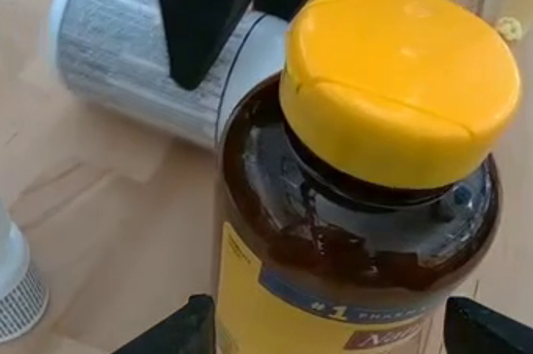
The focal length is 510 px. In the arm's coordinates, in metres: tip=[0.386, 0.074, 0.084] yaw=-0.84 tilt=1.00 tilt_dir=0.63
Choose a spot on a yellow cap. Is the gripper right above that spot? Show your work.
Yellow cap: pixel (398, 82)
Going straight down, the gripper lands at: (326, 339)
Gap right in the image ≈ 0.003 m
Gap up in the image ≈ 0.027 m
Image right, in the arm's axes = (cos(yaw), sin(yaw)) = (cos(-0.84), sin(-0.84)) = (0.667, -0.745)
Image up, in the arm's axes = (-sin(yaw), cos(yaw)) = (0.745, 0.667)
Move = gap right · image right + gap up · image up = 0.003 · (0.667, -0.745) + 0.027 · (0.745, 0.667) = (0.022, 0.016) m
Target = tip + move = (0.386, 0.074) + (0.022, 0.016) = (0.408, 0.090) m
Distance to move = √(0.022² + 0.016²) = 0.027 m
Lined up (within 0.02 m)? 0.027 ≥ 0.02, so no
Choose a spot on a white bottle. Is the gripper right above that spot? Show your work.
White bottle: pixel (107, 46)
Going straight down, the gripper lands at: (326, 339)
Gap right in the image ≈ -0.082 m
Gap up in the image ≈ 0.138 m
Image right, in the arm's axes = (cos(yaw), sin(yaw)) = (cos(-0.84), sin(-0.84)) = (0.667, -0.745)
Image up, in the arm's axes = (-sin(yaw), cos(yaw)) = (0.745, 0.667)
Move = gap right · image right + gap up · image up = -0.082 · (0.667, -0.745) + 0.138 · (0.745, 0.667) = (0.048, 0.153) m
Target = tip + move = (0.386, 0.074) + (0.048, 0.153) = (0.434, 0.227) m
Distance to move = √(0.048² + 0.153²) = 0.160 m
Lined up (within 0.02 m)? 0.160 ≥ 0.02, so no
